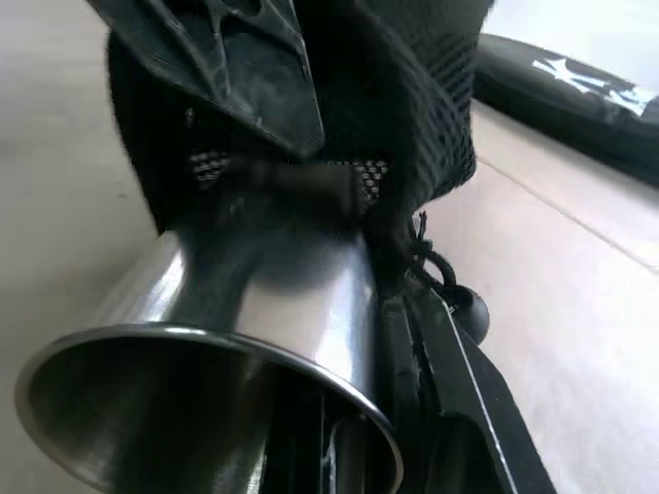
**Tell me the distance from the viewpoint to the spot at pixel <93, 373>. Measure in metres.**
The depth of the spot at pixel <93, 373> is 0.067 m.

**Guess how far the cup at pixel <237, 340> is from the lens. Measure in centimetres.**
Measured from the camera, the cup at pixel <237, 340> is 5.4 cm away.

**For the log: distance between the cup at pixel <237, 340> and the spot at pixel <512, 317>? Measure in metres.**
Between the cup at pixel <237, 340> and the spot at pixel <512, 317>, the distance is 0.140 m.

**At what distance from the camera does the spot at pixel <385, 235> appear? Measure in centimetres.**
In this image, the depth of the spot at pixel <385, 235> is roughly 8.4 cm.

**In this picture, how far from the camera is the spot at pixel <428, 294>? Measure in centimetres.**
The spot at pixel <428, 294> is at a depth of 7.7 cm.

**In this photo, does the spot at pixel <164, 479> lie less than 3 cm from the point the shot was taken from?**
No

